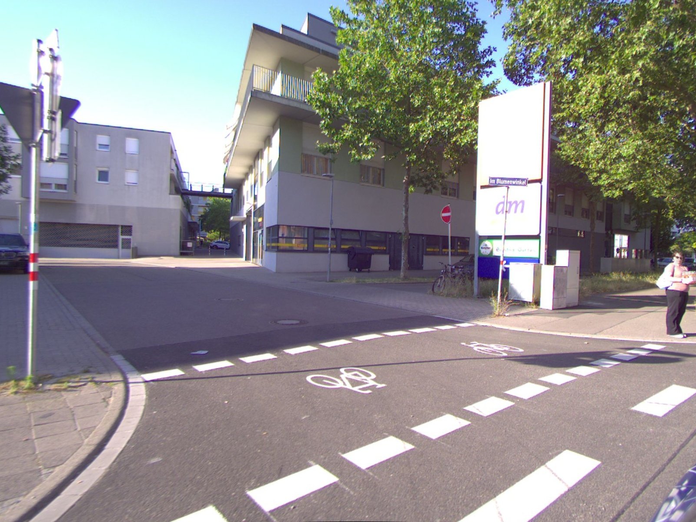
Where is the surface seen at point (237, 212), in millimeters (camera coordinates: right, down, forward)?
(-12600, -5425, 49717)

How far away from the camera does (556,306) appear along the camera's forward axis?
36.7 ft

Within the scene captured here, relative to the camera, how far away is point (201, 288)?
14420 millimetres

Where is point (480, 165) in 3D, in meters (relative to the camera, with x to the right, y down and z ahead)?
(4.20, -2.92, 13.63)

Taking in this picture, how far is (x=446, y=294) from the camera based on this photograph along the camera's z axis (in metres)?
13.6

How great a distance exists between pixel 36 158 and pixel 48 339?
39.6m

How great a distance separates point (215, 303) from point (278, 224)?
40.0 ft

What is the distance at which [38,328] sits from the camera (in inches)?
297

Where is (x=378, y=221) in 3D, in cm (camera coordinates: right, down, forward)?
(189, -236, 2685)

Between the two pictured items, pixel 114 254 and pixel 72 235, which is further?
pixel 72 235

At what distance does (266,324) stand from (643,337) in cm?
708

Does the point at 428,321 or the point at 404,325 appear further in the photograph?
the point at 428,321

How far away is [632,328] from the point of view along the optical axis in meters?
8.86

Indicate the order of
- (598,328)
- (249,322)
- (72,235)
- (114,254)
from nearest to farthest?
(249,322) < (598,328) < (114,254) < (72,235)

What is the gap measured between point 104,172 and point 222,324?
131 feet

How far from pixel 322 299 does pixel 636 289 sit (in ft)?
41.7

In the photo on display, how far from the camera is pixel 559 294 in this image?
11.3 m

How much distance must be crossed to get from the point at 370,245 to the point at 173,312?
18019 mm

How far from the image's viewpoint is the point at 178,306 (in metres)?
10.3

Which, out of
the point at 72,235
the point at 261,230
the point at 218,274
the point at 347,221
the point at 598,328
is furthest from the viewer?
the point at 72,235

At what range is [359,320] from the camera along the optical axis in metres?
8.97

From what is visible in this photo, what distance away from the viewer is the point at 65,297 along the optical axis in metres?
11.6
